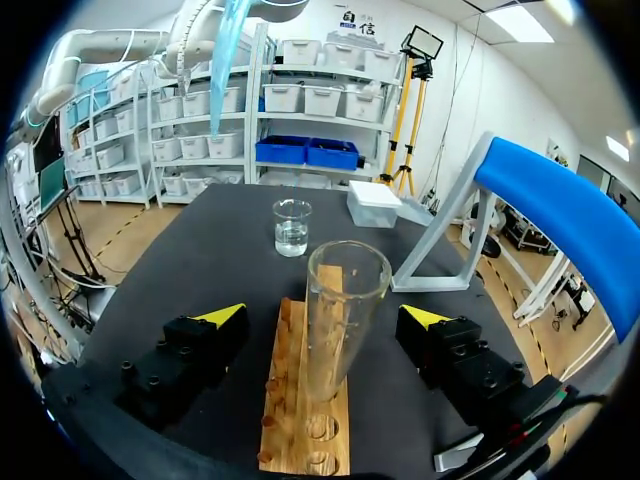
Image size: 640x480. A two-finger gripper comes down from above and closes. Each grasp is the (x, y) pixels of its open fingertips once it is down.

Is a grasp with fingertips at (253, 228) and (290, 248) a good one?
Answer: No

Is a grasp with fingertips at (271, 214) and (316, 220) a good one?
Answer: Yes

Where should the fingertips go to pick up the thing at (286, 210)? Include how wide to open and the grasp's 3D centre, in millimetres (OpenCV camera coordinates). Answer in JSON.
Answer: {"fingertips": [[266, 222], [316, 224]], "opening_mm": 85, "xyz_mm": [-56, -18, 358]}

